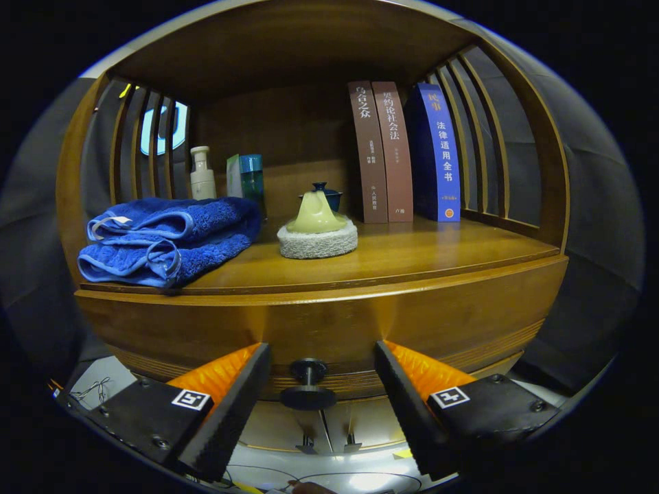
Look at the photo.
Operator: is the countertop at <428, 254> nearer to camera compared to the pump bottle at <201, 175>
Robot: Yes.
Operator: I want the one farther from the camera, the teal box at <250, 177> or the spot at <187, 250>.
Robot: The teal box at <250, 177>.
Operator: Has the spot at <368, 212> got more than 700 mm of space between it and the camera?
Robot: No.
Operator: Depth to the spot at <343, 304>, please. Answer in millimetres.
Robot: Approx. 121 mm.
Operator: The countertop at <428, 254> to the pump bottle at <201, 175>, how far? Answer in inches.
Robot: Approx. 14.4 in.
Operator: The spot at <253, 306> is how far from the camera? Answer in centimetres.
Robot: Approx. 11.9 cm.
